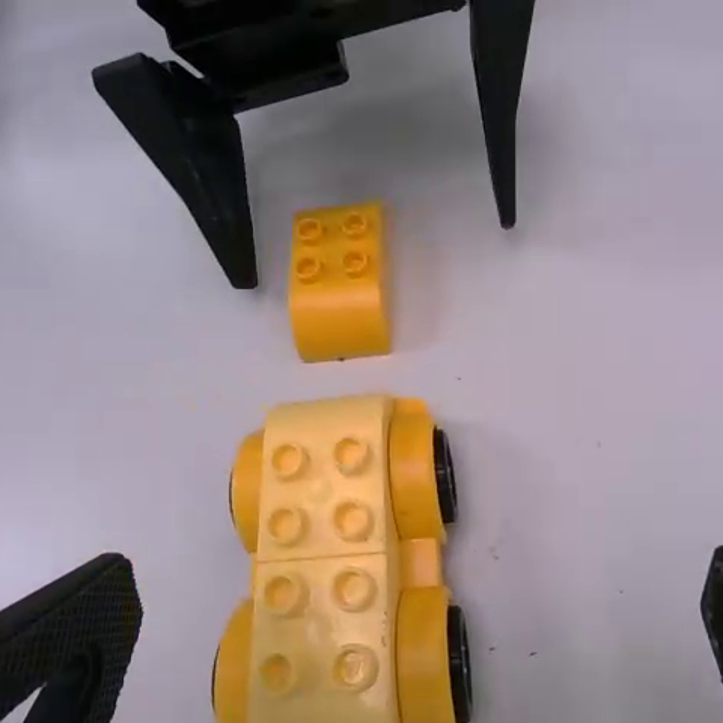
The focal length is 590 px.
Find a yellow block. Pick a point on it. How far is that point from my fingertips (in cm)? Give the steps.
Where the fingertips would meet: at (418, 585), depth ≈ 9.5 cm
Yellow block: at (338, 270), depth ≈ 19.8 cm
Ahead = object depth - fingertip depth = 19.8 - 9.5 = 10.3 cm
Right of the fingertips ≈ -2.6 cm
Down from the fingertips ≈ -6.8 cm
Total distance = sqrt(ahead^2 + right^2 + down^2) = sqrt(10.3^2 + (-2.6)^2 + (-6.8)^2) = 12.6 cm
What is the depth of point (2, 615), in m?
0.071
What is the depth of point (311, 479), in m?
0.146
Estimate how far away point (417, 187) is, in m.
0.236
